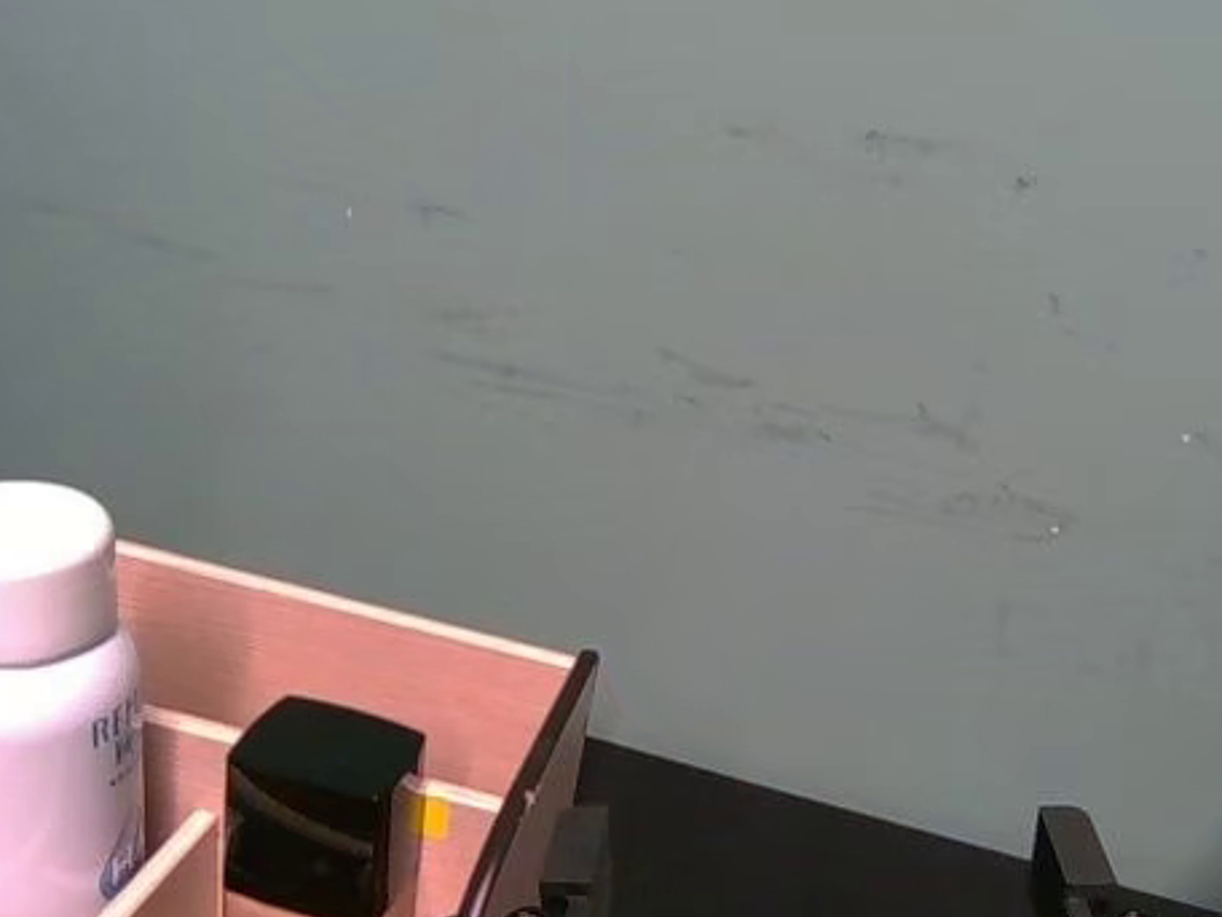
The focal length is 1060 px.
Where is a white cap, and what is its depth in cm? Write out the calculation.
Position in the image: (20, 593)
Edge pixels: (20, 483), (20, 666)
Span in pixels = 666 - 483 = 183 px
Physical span ~ 3.9 cm
Distance = focal length * physical span / span in pixels = 1060 * 3.9 / 183 = 22.6 cm
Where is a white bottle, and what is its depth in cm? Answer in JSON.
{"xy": [33, 714], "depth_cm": 21.5}
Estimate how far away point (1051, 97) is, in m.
0.38
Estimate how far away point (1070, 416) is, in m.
0.42
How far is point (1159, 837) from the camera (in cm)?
48.8
